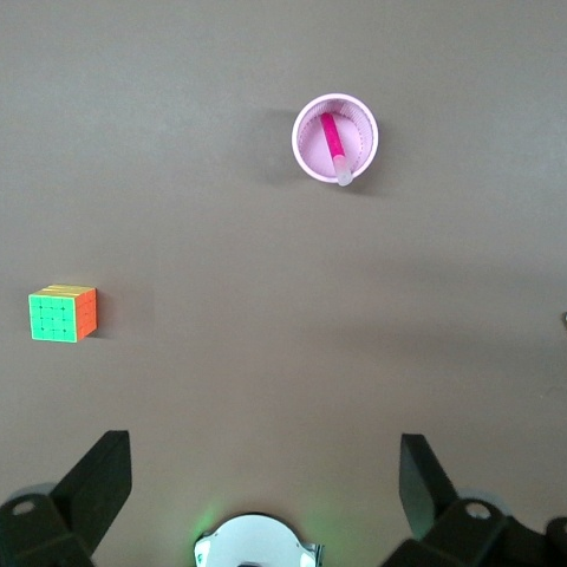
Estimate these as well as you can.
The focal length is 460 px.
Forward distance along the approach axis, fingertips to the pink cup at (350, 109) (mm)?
Roughly 360 millimetres
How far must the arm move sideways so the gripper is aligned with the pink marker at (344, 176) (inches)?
2.5 inches to the right
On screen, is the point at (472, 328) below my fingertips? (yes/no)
No
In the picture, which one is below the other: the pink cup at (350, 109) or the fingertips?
The fingertips
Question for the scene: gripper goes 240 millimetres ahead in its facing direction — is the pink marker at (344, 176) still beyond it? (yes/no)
Yes
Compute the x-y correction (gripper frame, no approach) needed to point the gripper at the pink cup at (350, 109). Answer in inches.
2.9 inches to the right; 9.0 inches up
